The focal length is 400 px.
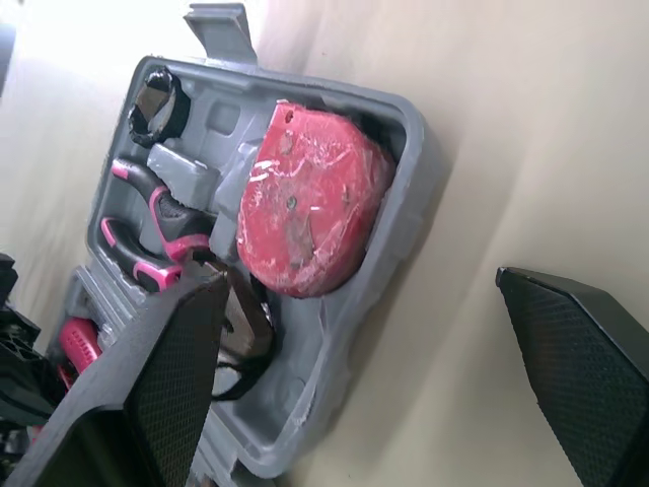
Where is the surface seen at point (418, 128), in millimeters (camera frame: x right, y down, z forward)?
(23, -29, 100)

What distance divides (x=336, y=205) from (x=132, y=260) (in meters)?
0.14

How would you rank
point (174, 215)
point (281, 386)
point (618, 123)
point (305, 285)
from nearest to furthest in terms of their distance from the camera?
point (618, 123)
point (305, 285)
point (281, 386)
point (174, 215)

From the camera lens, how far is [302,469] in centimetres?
13.6

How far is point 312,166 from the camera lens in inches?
4.67

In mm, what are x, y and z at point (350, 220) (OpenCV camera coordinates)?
(6, -6, 106)

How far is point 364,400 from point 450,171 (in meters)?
0.07

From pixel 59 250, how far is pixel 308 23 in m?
0.30

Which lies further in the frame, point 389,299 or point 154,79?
point 154,79

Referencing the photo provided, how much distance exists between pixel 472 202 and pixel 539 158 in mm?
20

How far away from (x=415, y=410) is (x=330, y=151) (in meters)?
0.08

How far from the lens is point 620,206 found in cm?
8.8

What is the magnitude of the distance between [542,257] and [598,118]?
35 millimetres

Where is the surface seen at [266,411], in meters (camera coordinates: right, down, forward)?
(-0.020, 0.057, 0.135)

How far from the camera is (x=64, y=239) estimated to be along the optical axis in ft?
1.10

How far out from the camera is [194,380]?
0.250ft

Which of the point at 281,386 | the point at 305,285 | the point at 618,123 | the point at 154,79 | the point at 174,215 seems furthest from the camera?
the point at 154,79

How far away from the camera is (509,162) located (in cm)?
10.5

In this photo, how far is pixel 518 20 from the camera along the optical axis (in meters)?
0.11

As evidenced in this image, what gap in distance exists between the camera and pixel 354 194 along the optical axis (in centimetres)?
10.6

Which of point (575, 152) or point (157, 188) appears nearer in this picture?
point (575, 152)

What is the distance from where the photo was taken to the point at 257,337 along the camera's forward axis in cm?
13.6

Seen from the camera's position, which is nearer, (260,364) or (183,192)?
(260,364)
